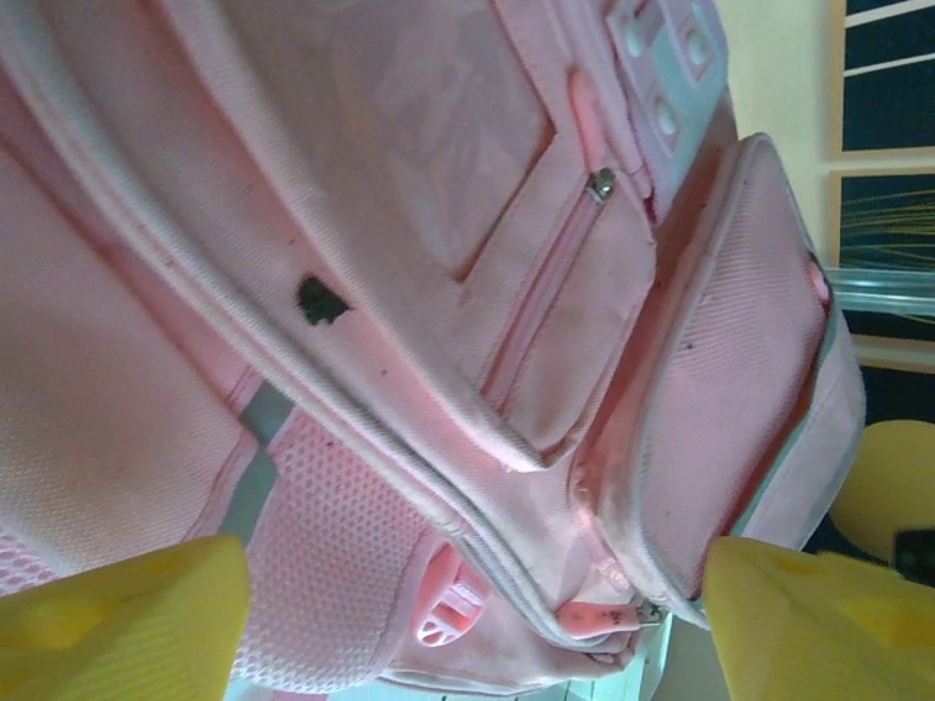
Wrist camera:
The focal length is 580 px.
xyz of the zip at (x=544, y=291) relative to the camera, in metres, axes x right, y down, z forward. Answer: (0.023, -0.018, 0.167)
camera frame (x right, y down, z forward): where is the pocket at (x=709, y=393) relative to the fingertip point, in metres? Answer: (0.090, -0.019, 0.122)
